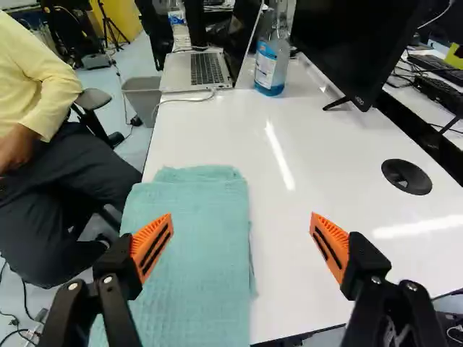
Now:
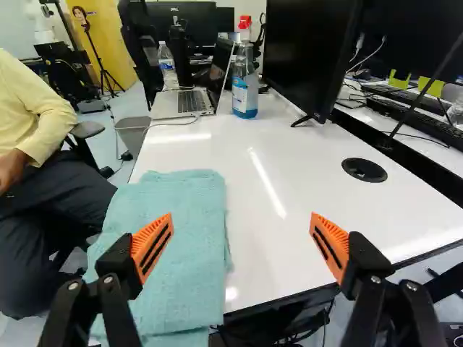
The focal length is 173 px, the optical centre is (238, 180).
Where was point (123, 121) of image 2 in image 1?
[130, 82]
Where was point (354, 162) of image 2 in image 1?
[396, 165]
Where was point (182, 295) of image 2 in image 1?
[206, 325]
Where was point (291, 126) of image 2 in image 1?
[324, 109]
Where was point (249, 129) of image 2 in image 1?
[275, 110]
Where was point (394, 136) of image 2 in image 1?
[445, 133]
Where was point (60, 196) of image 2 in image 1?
[73, 174]
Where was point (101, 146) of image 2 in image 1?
[109, 108]
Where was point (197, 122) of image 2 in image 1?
[214, 98]
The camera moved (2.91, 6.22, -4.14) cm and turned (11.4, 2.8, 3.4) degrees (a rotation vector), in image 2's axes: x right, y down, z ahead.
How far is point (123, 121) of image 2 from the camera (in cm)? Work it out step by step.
Same point in image 1: (130, 82)
Lens distortion: small
Without the rotation = (130, 82) rotated by (-11.4, -2.8, -3.4) degrees = (123, 127)
Parallax in y = 127 − 121 = 6 px, too small to triangulate
Estimated depth ≈ 159.8 cm
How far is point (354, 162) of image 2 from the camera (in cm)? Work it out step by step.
Same point in image 1: (396, 165)
Lens distortion: small
Without the rotation = (396, 165) rotated by (-11.4, -2.8, -3.4) degrees = (381, 191)
Parallax in y = 191 − 162 = 29 px
Pixels from centre = 191 − 180 = 11 px
Depth = (focal length × move down − pixels from centre × move ahead) ÷ parallax = (173 × 6.22 − 11 × (-4.14)) ÷ 29 = (1076.06 − (-45.54)) ÷ 29 = 1121.6 ÷ 29 = 38.7 cm
